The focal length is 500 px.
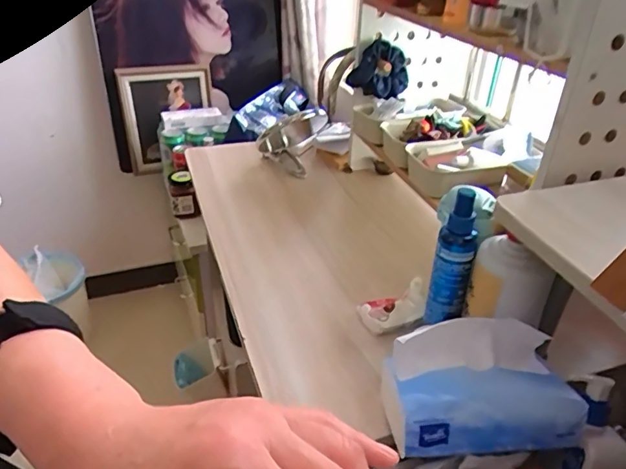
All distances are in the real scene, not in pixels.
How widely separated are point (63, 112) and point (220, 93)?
476 mm

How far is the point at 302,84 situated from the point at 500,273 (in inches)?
46.99

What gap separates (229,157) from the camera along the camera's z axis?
107.3cm

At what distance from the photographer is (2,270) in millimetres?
297

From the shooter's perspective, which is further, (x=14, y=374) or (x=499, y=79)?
(x=499, y=79)

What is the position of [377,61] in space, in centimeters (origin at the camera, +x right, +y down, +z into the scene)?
(12.0, -32.5, 92.9)

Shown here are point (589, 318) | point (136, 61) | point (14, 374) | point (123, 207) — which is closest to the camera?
point (14, 374)

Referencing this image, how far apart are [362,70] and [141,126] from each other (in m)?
0.87

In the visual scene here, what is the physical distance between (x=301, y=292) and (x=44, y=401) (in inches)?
18.94

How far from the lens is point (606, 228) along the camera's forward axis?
434 mm

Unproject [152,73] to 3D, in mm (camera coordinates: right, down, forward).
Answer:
(-482, -484, 1495)

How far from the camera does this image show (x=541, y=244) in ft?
1.38

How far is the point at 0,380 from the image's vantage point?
0.24m

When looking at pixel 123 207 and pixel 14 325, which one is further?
pixel 123 207

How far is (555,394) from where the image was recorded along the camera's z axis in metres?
0.46

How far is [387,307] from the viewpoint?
2.099 feet

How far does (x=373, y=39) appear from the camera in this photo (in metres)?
0.91

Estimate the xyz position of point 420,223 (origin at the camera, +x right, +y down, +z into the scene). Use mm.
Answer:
(192, -19, 890)

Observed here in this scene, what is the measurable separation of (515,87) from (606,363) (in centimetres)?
52.7

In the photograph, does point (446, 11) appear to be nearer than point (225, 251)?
Yes

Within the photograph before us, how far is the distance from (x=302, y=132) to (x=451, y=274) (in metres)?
0.68

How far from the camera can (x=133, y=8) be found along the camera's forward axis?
1.41m

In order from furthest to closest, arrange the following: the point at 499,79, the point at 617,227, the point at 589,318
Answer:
1. the point at 499,79
2. the point at 589,318
3. the point at 617,227
